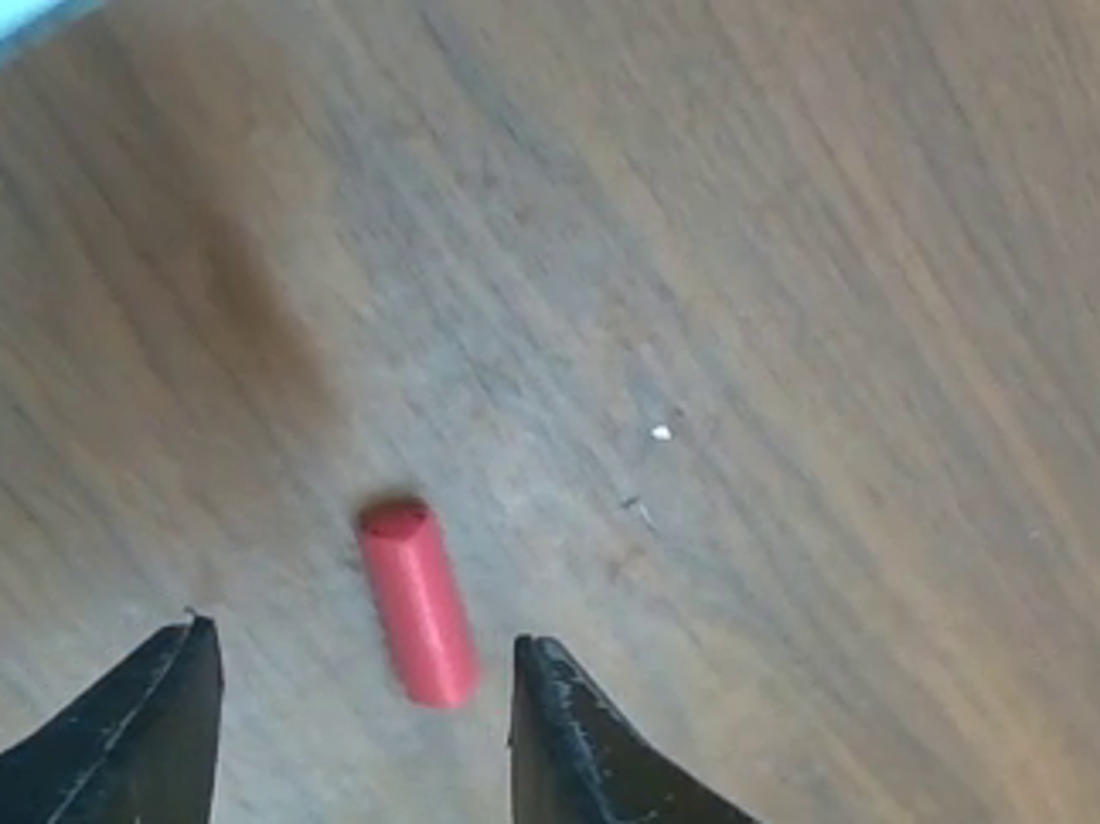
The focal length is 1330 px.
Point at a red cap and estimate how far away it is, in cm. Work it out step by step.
Position in the image: (420, 600)
Edges: (387, 494), (448, 706)
Span in pixels = sqrt((448 - 387)**2 + (706 - 494)**2) = 221 px
Real span ~ 3.6 cm
Depth = focal length * real span / span in pixels = 1330 * 3.6 / 221 = 21.7 cm
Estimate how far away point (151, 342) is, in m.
0.197
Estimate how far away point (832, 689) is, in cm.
23.6
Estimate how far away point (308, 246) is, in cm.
19.8
